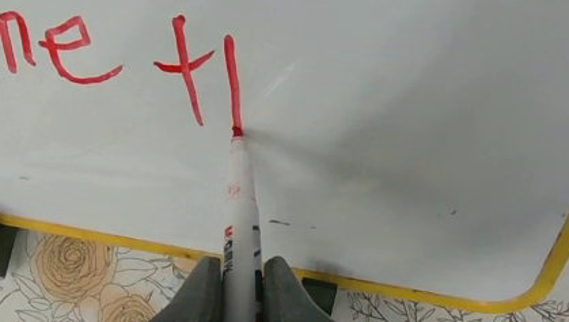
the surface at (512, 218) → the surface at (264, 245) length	3 inches.
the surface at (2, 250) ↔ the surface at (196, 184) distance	4 inches.
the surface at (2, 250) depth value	10 inches.
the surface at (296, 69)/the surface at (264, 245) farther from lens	The surface at (264, 245).
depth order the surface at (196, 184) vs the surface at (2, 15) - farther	The surface at (196, 184).
